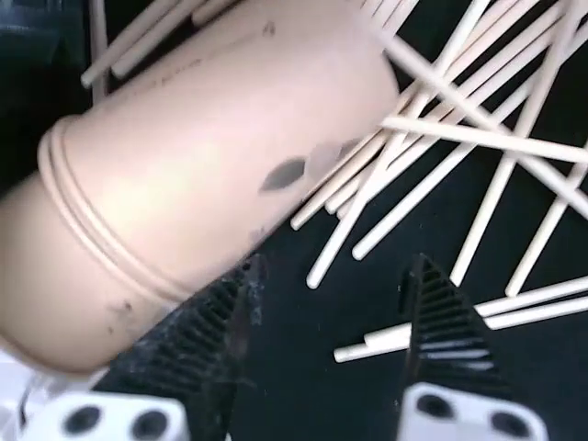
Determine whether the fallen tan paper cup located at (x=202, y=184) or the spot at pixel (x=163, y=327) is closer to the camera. The spot at pixel (x=163, y=327).
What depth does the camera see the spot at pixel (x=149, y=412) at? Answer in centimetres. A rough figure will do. 8 cm.
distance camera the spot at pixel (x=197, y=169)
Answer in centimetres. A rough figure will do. 13 cm.
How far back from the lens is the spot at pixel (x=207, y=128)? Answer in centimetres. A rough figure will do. 13 cm.
